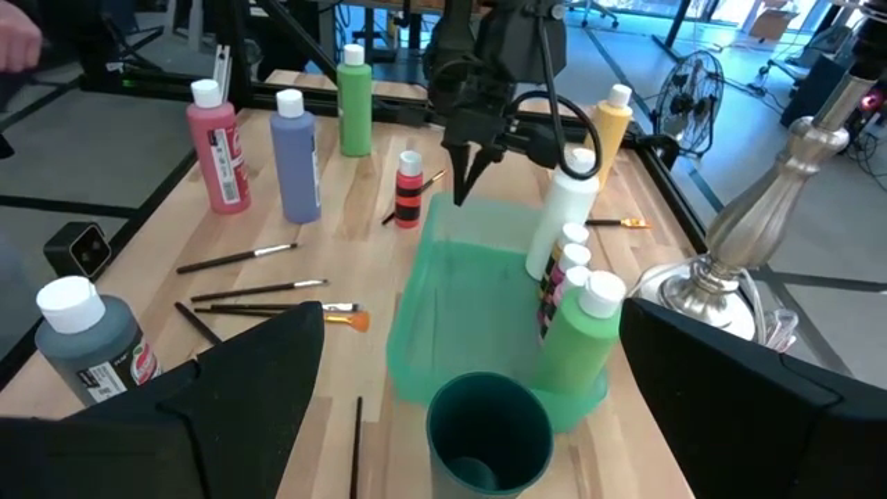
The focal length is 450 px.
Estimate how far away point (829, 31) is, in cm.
359.0
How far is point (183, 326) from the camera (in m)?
0.441
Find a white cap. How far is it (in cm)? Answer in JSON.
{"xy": [69, 300], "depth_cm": 25.5}
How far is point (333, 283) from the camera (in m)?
0.507
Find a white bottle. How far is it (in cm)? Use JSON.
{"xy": [571, 194], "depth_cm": 45.9}
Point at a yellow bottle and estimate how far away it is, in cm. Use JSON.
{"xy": [611, 117], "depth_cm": 62.1}
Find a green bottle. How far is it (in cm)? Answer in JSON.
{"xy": [355, 74], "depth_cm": 62.5}
